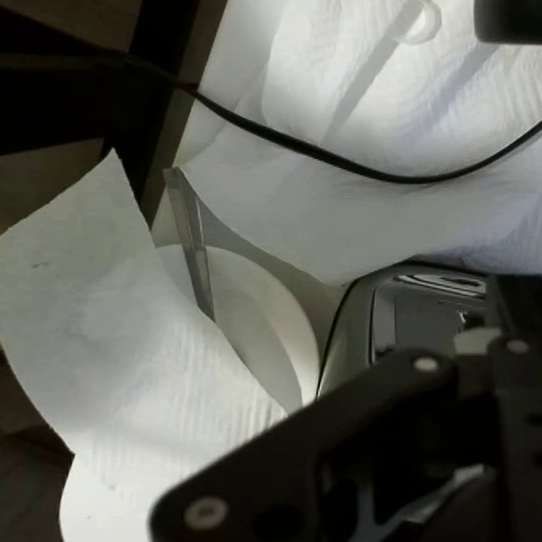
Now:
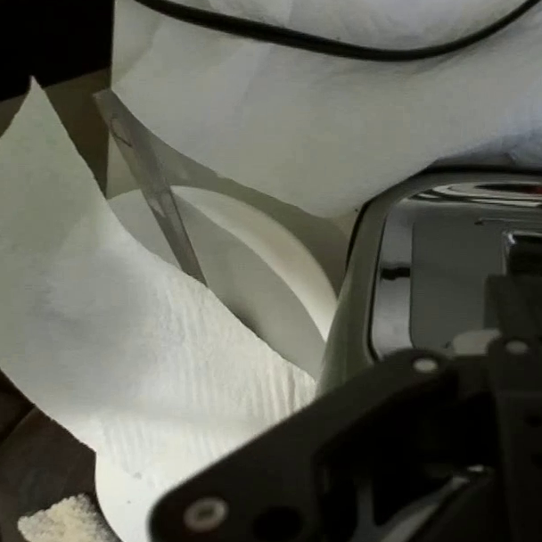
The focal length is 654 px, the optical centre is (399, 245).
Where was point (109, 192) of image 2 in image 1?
[156, 242]
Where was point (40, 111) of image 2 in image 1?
[111, 174]
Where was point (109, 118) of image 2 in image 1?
[169, 188]
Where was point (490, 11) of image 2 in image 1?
[463, 160]
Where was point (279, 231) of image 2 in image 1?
[282, 292]
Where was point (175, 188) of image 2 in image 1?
[209, 248]
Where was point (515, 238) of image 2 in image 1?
[465, 316]
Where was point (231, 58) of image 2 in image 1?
[274, 161]
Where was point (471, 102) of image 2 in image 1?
[441, 218]
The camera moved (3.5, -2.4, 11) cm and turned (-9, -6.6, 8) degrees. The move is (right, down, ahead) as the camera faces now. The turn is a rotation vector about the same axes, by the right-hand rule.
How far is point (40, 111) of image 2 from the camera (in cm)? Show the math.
Same point in image 1: (111, 174)
Lens distortion: small
Without the rotation = (111, 174) rotated by (9, 6.6, -8) degrees = (177, 109)
Disparity in x = 177 − 40 = 137 px
Pixels from centre = 177 − 399 = -222 px
Depth = (focal length × move right − pixels from centre × move ahead) ÷ disparity = (654 × 3.5 − (-222) × 11) ÷ 137 = (2289 − (-2442)) ÷ 137 = 4731 ÷ 137 = 34.5 cm
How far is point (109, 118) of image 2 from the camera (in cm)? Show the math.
Same point in image 1: (169, 188)
Lens distortion: small
Without the rotation = (169, 188) rotated by (9, 6.6, -8) degrees = (234, 114)
Disparity in x = 234 − 109 = 125 px
Pixels from centre = 234 − 399 = -165 px
Depth = (focal length × move right − pixels from centre × move ahead) ÷ disparity = (654 × 3.5 − (-165) × 11) ÷ 125 = (2289 − (-1815)) ÷ 125 = 4104 ÷ 125 = 32.8 cm
